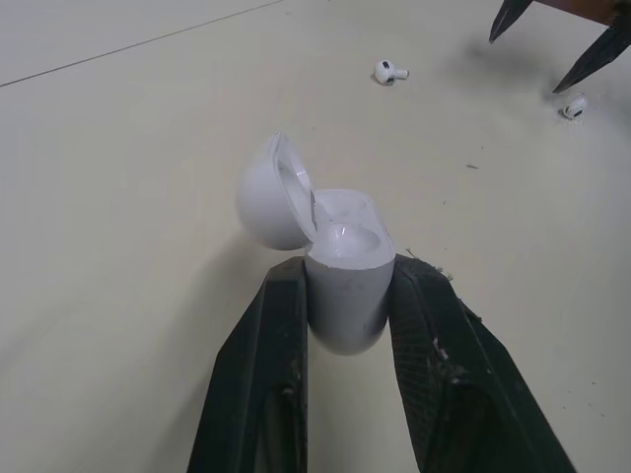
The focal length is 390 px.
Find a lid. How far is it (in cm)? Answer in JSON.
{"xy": [274, 196], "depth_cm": 8.3}
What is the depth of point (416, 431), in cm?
7.2
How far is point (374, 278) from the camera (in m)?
0.08
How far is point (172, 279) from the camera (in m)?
0.14
